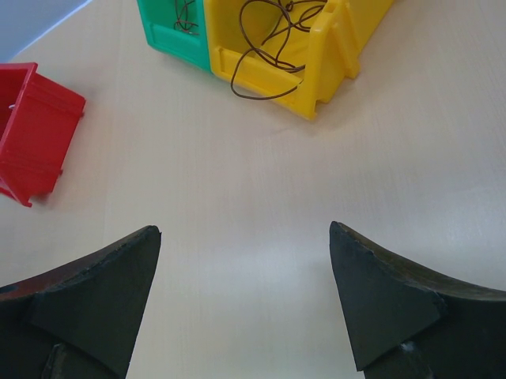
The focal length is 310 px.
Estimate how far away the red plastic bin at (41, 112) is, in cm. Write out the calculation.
Physical span: about 15.8 cm
Edges: (42, 76), (42, 195)
Span in pixels = 195 - 76 = 119 px
Distance = focal length * physical span / span in pixels = 310 * 15.8 / 119 = 41.2 cm
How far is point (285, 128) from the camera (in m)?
0.28
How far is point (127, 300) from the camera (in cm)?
11.1
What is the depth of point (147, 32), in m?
0.35
